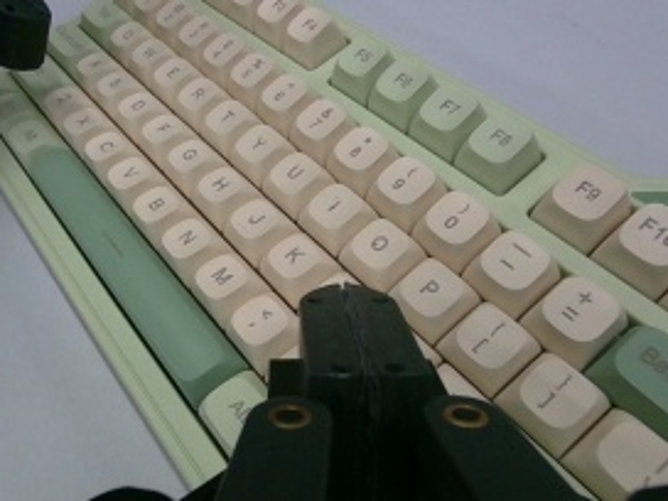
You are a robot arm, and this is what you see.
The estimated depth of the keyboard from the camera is 18 centimeters.
